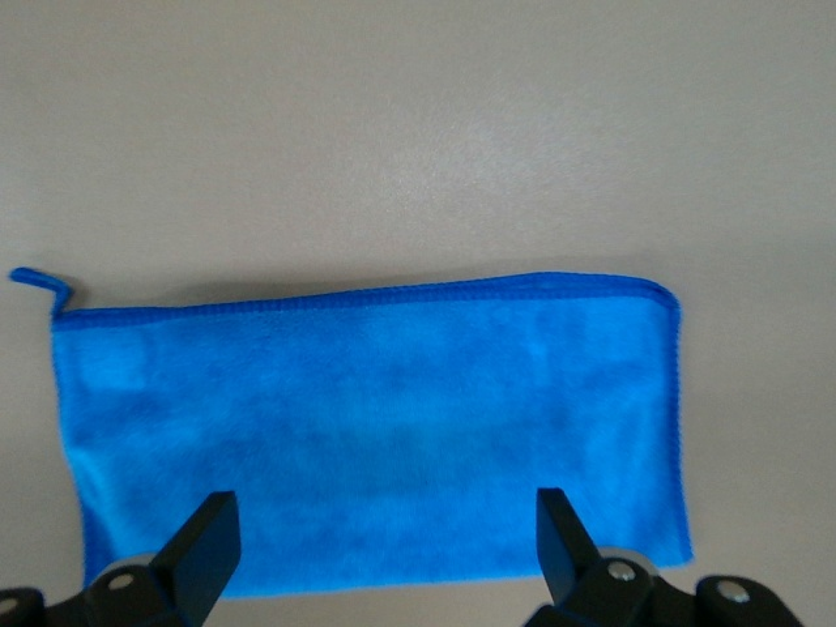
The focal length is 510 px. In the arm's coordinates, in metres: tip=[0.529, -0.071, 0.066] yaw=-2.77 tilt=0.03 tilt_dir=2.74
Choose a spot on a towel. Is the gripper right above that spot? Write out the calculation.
Towel: pixel (384, 427)
Where the gripper would land: (393, 418)
Offset right in the picture ~ -0.004 m
Offset up in the picture ~ -0.005 m
Picture right, in the arm's axes = (cos(yaw), sin(yaw)) = (cos(-2.77), sin(-2.77)) = (-0.932, -0.363)
Picture up, in the arm's axes = (-sin(yaw), cos(yaw)) = (0.363, -0.932)
Move = offset right * picture right + offset up * picture up = -0.004 * (-0.932, -0.363) + (-0.005) * (0.363, -0.932) = (0.002, 0.006) m
Target = tip + move = (0.529, -0.071) + (0.002, 0.006) = (0.531, -0.065) m
Length of the move = sqrt(0.002**2 + 0.006**2) = 0.006 m
Lined up (within 0.02 m)? 0.006 < 0.02, so yes
